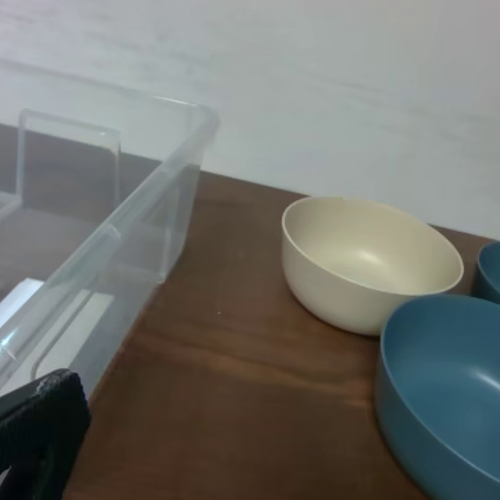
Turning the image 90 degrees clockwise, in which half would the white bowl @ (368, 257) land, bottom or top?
bottom
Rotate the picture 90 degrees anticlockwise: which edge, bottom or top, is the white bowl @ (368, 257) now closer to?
top
